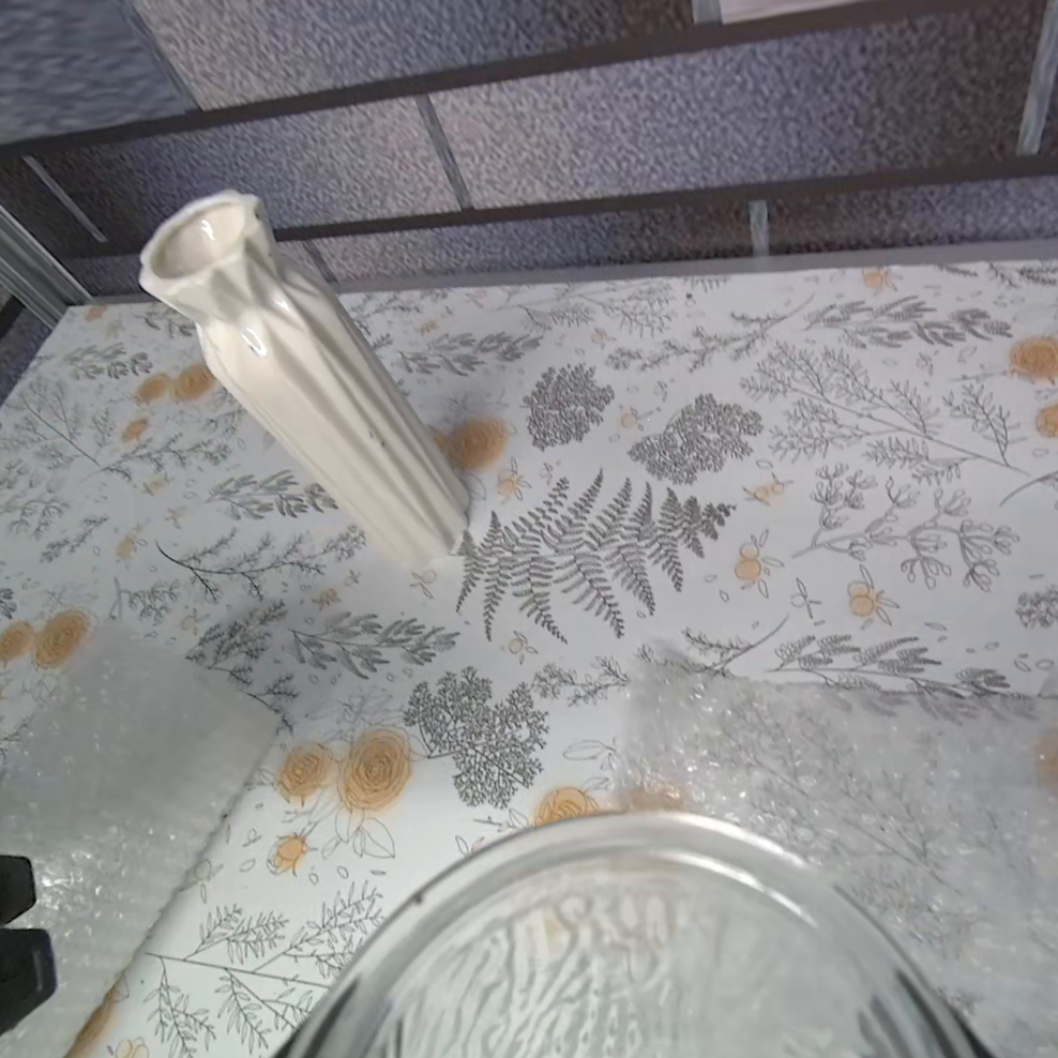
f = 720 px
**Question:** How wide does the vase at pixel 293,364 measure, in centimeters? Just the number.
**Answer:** 5.8

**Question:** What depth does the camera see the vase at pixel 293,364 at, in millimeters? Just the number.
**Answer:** 302

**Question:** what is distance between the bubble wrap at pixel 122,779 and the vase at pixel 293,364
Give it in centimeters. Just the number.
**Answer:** 18.6

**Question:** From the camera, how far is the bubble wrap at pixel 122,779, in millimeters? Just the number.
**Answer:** 317

